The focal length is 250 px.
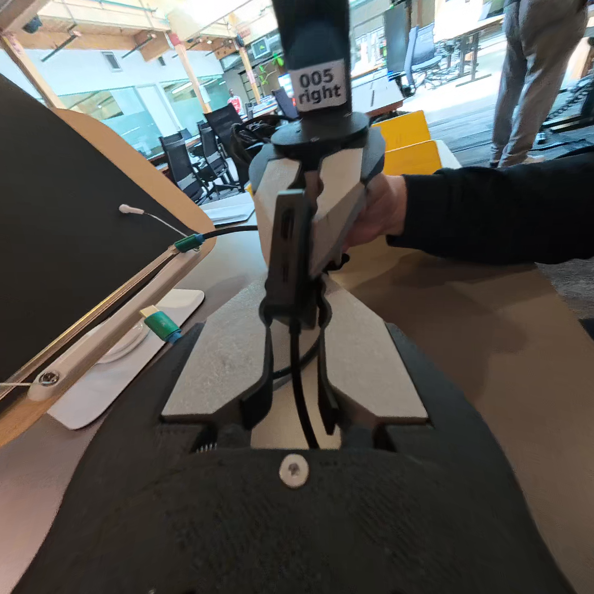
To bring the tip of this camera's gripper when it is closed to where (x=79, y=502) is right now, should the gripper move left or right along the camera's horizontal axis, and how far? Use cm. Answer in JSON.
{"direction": "left", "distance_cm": 4.2}

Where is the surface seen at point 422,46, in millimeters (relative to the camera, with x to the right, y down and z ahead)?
(2026, -4054, 4035)

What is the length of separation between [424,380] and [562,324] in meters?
0.21

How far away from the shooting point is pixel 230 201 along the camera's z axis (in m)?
0.79

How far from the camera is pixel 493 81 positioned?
4000 mm

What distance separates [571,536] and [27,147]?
52.4 centimetres

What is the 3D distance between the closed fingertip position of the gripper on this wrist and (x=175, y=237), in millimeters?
243

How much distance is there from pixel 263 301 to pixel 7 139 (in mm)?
364

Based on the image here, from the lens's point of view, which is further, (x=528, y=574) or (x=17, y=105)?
(x=17, y=105)

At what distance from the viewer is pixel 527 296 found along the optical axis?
8.82 inches

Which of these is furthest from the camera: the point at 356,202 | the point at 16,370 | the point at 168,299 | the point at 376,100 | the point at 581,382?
the point at 376,100

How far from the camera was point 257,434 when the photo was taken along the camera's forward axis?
0.21 m

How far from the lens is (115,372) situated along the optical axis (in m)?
0.32

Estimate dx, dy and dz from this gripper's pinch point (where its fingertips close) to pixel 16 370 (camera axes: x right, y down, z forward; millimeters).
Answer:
(-224, 74, 47)

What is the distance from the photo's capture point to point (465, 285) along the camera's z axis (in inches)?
10.06

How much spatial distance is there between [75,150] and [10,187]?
0.275ft

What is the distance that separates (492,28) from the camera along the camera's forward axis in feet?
13.45

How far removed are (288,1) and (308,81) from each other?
0.04 meters

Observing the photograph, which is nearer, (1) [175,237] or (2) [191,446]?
(2) [191,446]

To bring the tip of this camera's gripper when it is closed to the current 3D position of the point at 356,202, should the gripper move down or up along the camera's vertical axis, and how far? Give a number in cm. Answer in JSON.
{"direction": "up", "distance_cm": 3.7}

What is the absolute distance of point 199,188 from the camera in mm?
2865

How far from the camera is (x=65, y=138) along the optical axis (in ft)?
0.96

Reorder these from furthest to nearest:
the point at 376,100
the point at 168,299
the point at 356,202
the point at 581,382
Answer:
the point at 376,100, the point at 168,299, the point at 581,382, the point at 356,202

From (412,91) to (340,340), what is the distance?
466.6cm

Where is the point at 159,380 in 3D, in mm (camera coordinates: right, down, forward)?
(-40, 24, 73)

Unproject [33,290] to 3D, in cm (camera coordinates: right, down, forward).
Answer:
(-23.6, -0.6, 22.3)

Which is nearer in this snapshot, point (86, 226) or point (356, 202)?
point (356, 202)
